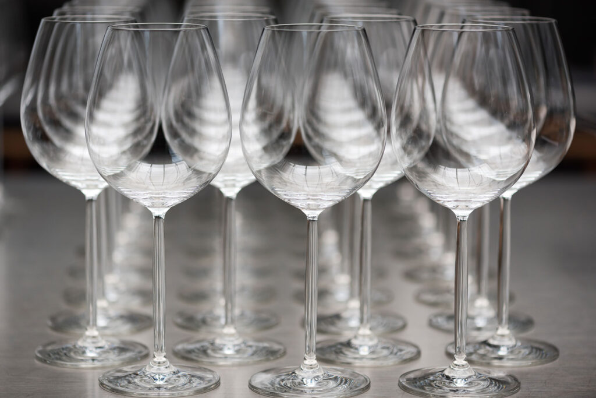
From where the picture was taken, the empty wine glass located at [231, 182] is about 112.4cm away.
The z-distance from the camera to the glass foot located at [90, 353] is 107.8cm.
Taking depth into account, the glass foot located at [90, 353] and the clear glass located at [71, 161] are 12.5cm apart.
